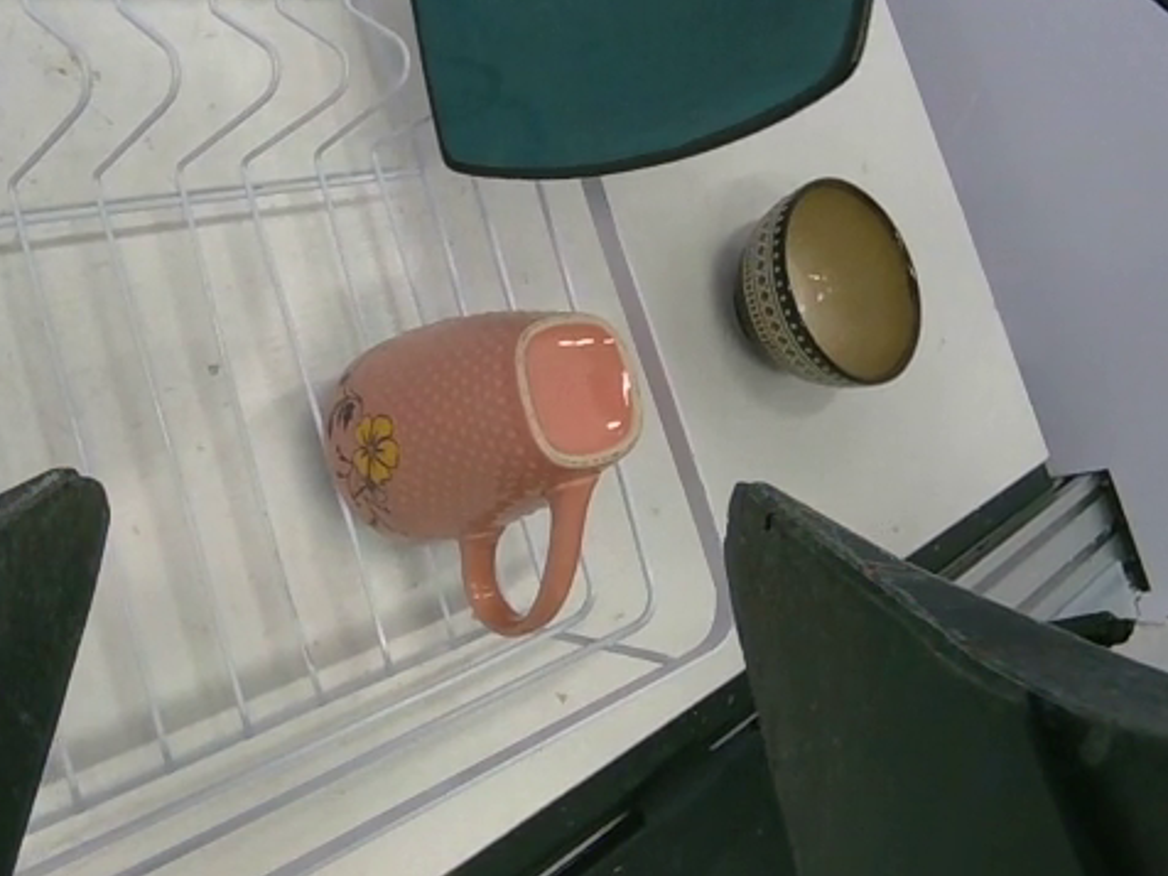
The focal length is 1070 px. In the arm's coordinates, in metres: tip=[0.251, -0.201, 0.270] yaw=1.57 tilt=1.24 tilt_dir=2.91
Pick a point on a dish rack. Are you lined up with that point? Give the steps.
Dish rack: at (13, 199)
Going straight down, the gripper lands at: (8, 604)
Gap right in the image ≈ -0.016 m
Gap up in the image ≈ 0.142 m
Image right, in the arm's axes = (cos(yaw), sin(yaw)) = (cos(1.57), sin(1.57)) = (0.001, 1.000)
Image up, in the arm's axes = (-sin(yaw), cos(yaw)) = (-1.000, 0.001)
Move = gap right × image right + gap up × image up = -0.016 × (0.001, 1.000) + 0.142 × (-1.000, 0.001) = (-0.142, -0.016) m
Goal = tip + move = (0.251, -0.201) + (-0.142, -0.016) = (0.109, -0.217) m
Distance to move = √((-0.142)² + (-0.016)²) = 0.143 m
Lined up (within 0.02 m)? 0.143 ≥ 0.02, so no
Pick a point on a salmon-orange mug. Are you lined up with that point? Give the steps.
Salmon-orange mug: at (484, 408)
Going straight down, the gripper lands at: (8, 604)
Gap right in the image ≈ 0.112 m
Gap up in the image ≈ 0.060 m
Image right, in the arm's axes = (cos(yaw), sin(yaw)) = (cos(1.57), sin(1.57)) = (0.001, 1.000)
Image up, in the arm's axes = (-sin(yaw), cos(yaw)) = (-1.000, 0.001)
Move = gap right × image right + gap up × image up = 0.112 × (0.001, 1.000) + 0.060 × (-1.000, 0.001) = (-0.060, 0.112) m
Goal = tip + move = (0.251, -0.201) + (-0.060, 0.112) = (0.191, -0.089) m
Distance to move = √((-0.060)² + 0.112²) = 0.127 m
Lined up (within 0.02 m)? 0.127 ≥ 0.02, so no
